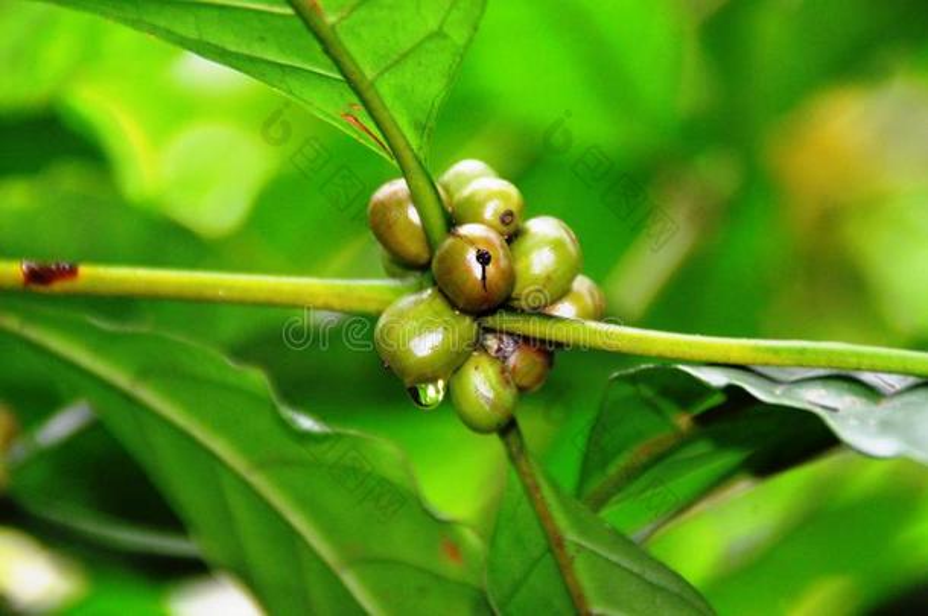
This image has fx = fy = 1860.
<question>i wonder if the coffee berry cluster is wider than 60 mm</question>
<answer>No</answer>
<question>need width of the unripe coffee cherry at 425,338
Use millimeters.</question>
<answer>12</answer>
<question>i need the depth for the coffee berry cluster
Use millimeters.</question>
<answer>249</answer>
